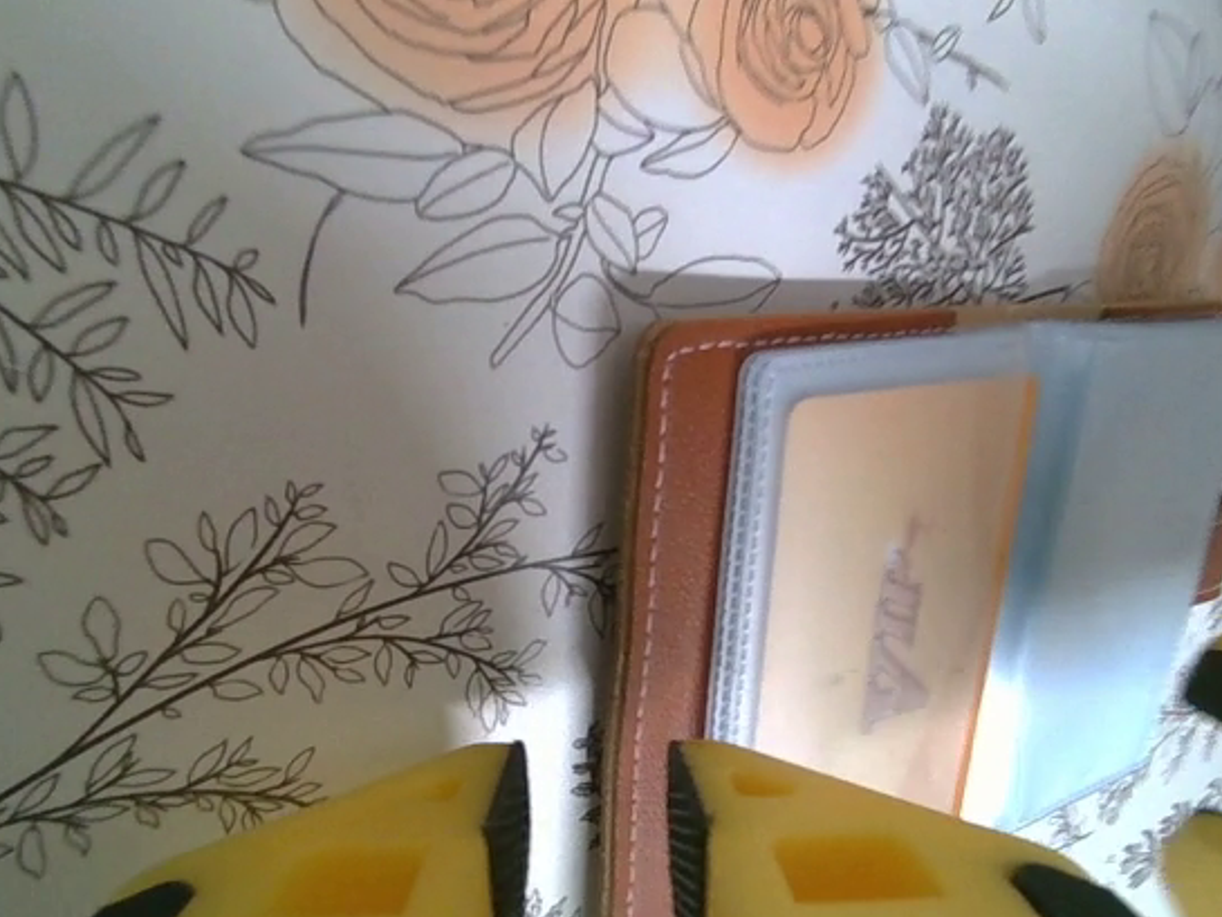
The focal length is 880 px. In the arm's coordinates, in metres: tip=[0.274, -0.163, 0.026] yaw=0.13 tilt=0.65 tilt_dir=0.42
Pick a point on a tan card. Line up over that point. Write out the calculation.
Tan card: pixel (900, 489)
Where the gripper would land: (534, 721)
Error right in the image ≈ 0.050 m
Error up in the image ≈ 0.022 m
Image right, in the arm's axes = (cos(yaw), sin(yaw)) = (cos(0.13), sin(0.13)) = (0.992, 0.130)
Image up, in the arm's axes = (-sin(yaw), cos(yaw)) = (-0.130, 0.992)
Move = error right × image right + error up × image up = 0.050 × (0.992, 0.130) + 0.022 × (-0.130, 0.992) = (0.047, 0.028) m
Target = tip + move = (0.274, -0.163) + (0.047, 0.028) = (0.321, -0.135) m
Distance to move = √(0.047² + 0.028²) = 0.055 m
Already lined up (within 0.02 m)? 0.055 ≥ 0.02, so no
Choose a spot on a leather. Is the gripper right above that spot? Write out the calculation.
Leather: pixel (691, 357)
Where the gripper would land: (534, 721)
Error right in the image ≈ 0.016 m
Error up in the image ≈ 0.043 m
Image right, in the arm's axes = (cos(yaw), sin(yaw)) = (cos(0.13), sin(0.13)) = (0.992, 0.130)
Image up, in the arm's axes = (-sin(yaw), cos(yaw)) = (-0.130, 0.992)
Move = error right × image right + error up × image up = 0.016 × (0.992, 0.130) + 0.043 × (-0.130, 0.992) = (0.010, 0.045) m
Target = tip + move = (0.274, -0.163) + (0.010, 0.045) = (0.284, -0.118) m
Distance to move = √(0.010² + 0.045²) = 0.046 m
Lined up (within 0.02 m)? 0.046 ≥ 0.02, so no
